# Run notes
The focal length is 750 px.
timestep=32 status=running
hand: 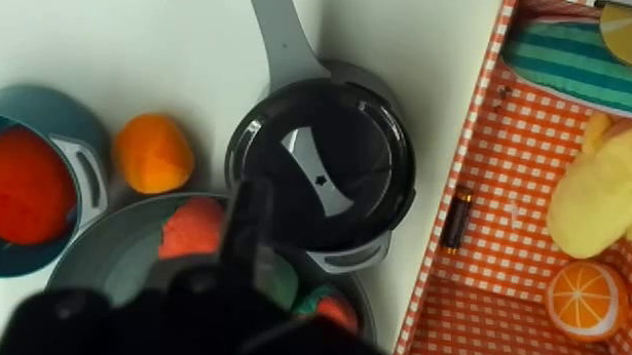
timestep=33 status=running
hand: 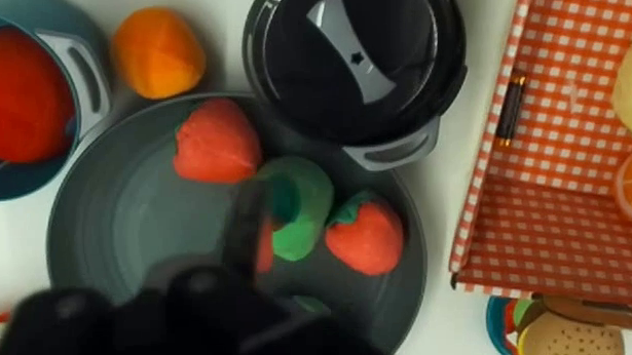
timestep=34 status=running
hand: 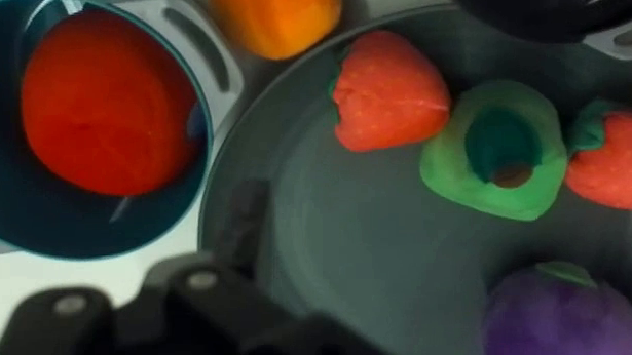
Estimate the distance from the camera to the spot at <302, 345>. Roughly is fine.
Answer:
10 centimetres
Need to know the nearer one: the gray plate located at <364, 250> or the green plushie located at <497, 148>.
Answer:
the green plushie
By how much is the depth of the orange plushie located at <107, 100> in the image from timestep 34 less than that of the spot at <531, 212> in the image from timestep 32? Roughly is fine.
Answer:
26 centimetres
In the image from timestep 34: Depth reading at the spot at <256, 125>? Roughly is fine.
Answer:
35 centimetres
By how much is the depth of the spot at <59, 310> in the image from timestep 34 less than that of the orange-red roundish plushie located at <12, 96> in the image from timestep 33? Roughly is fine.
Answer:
31 centimetres
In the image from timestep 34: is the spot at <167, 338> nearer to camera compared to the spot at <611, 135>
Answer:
yes
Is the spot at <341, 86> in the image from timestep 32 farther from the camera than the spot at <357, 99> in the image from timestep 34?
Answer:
yes
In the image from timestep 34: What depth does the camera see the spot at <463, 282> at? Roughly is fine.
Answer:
41 centimetres
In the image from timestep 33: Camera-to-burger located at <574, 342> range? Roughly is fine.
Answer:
48 centimetres
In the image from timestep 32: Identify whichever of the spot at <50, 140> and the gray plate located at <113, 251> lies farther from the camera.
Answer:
the gray plate located at <113, 251>
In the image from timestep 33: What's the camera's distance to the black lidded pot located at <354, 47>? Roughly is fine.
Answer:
37 centimetres
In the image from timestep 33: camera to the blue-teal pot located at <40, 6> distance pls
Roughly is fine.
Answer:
44 centimetres
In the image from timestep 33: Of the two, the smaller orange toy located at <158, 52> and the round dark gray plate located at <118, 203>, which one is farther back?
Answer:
the round dark gray plate
